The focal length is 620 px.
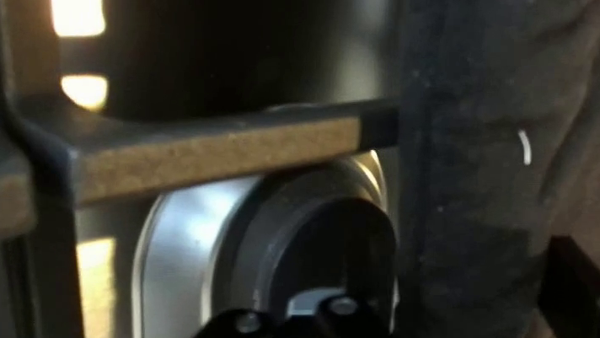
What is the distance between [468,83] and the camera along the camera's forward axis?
0.129 m

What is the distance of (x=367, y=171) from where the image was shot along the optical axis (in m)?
0.235

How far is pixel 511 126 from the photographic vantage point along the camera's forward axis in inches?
5.12

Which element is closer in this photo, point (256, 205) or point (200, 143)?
point (200, 143)

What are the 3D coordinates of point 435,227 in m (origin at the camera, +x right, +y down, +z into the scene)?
(0.031, 0.013, 0.139)

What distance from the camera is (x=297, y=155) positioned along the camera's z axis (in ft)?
0.444

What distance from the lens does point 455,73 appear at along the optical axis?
130 millimetres

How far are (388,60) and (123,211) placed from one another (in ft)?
0.403

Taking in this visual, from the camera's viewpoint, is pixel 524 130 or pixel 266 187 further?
pixel 266 187

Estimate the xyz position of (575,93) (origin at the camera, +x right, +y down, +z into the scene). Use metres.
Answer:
(0.063, -0.017, 0.139)

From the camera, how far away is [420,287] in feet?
0.474

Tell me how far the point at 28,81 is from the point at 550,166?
11.2 cm

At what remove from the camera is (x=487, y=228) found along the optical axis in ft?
0.447

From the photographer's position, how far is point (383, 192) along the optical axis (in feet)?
0.783

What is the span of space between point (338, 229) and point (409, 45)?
9.1cm

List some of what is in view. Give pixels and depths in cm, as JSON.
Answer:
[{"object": "mitt", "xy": [482, 124], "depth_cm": 13.0}]

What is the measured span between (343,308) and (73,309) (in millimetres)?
59

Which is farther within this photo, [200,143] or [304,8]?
[304,8]
